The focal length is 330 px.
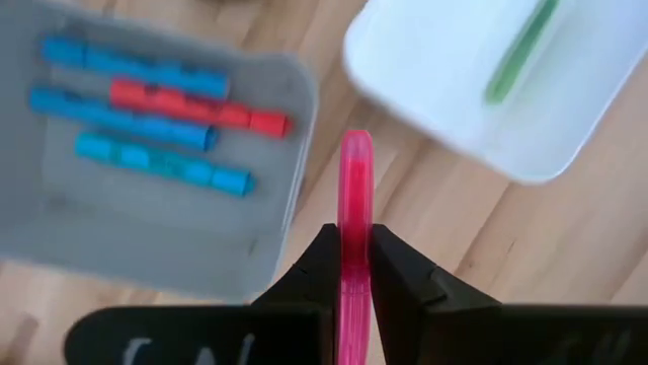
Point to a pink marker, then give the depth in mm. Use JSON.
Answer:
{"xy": [353, 233], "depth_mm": 100}

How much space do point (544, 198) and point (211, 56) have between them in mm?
272

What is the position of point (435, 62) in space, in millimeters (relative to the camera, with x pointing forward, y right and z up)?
(239, 80, 90)

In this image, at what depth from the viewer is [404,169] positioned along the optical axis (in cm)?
25.5

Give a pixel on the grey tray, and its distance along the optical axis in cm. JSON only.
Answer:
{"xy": [152, 233], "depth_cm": 23.6}

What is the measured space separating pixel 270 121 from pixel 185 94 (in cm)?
6.0

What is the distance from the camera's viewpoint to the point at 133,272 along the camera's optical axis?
6.96 inches

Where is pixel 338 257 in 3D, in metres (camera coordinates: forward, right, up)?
(0.083, 0.003, -0.018)

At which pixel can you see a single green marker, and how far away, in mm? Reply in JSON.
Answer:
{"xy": [521, 51], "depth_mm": 239}

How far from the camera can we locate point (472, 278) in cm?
27.5

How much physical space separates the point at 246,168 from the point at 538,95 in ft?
0.737

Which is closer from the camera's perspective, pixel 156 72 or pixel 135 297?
pixel 156 72

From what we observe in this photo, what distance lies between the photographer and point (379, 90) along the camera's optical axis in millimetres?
238

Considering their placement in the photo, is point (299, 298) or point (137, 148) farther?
point (137, 148)

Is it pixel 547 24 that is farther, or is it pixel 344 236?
pixel 547 24

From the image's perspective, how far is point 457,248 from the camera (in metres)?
0.269

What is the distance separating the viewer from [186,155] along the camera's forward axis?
23.8cm

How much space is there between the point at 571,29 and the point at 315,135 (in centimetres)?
20.4

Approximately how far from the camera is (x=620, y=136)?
0.259 m

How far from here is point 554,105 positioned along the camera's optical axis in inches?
8.21
